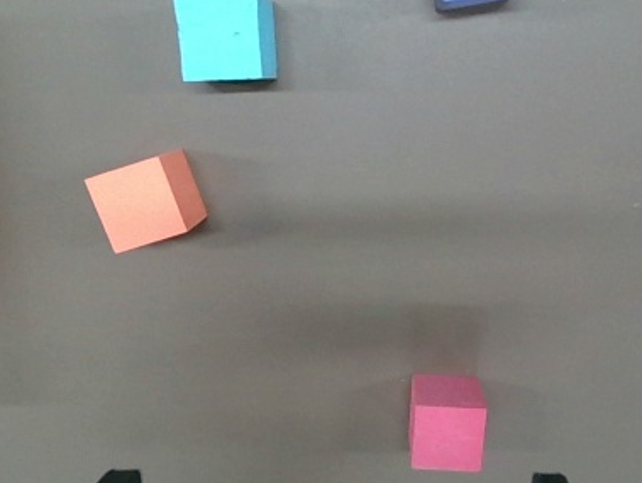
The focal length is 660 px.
Q1. what's the real distance the spot at pixel (608,324) to the spot at pixel (248,2)
In cm, please. No need to be exact.
A1. Looks like 40 centimetres.

Q2. Point to a red cube.
A2. (444,419)

Q3. Estimate, in the real 3D scene, the distance from the spot at pixel (88,148) to the spot at pixel (520,333). In cm, please. No need to be exact.
A3. Roughly 40 centimetres in a straight line.

